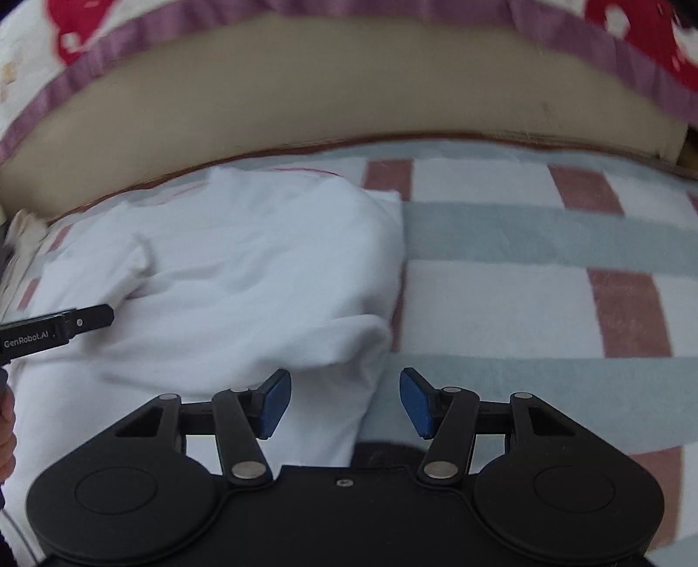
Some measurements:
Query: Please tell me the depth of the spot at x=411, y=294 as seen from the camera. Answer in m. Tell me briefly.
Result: The camera is separated from the spot at x=411, y=294 by 0.221 m.
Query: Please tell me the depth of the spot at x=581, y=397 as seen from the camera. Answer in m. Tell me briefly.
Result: The camera is separated from the spot at x=581, y=397 by 0.152 m.
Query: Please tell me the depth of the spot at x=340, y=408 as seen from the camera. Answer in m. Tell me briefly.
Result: The camera is separated from the spot at x=340, y=408 by 0.164 m.
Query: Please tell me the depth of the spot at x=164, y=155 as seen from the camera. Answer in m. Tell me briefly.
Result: The camera is separated from the spot at x=164, y=155 by 0.388 m.
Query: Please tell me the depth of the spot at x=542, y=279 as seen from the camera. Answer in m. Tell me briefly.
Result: The camera is separated from the spot at x=542, y=279 by 0.199 m.
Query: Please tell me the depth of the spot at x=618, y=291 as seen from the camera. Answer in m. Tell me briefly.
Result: The camera is separated from the spot at x=618, y=291 by 0.176 m.
